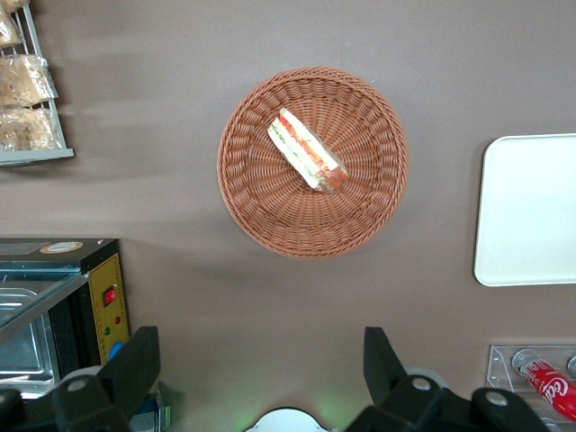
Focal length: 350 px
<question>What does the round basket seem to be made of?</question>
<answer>It seems to be made of woven brown wicker or a similar material.</answer>
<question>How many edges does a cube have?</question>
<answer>A cube has 12 edges.</answer>
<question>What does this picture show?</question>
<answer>A gray surface seen from above holds a wrapped sandwich in a round woven basket, with a white tray, a red can, a rack of packaged food and a black and yellow appliance around it, and dark gripper parts at the bottom edge.</answer>
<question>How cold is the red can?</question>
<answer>I can't tell how cold the can is from a photo.</answer>
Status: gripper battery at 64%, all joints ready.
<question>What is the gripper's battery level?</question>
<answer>The gripper's battery level is 64%.</answer>
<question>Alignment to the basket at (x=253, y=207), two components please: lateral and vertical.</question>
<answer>Left by 1.9 inches, up by 0.1 inches.</answer>
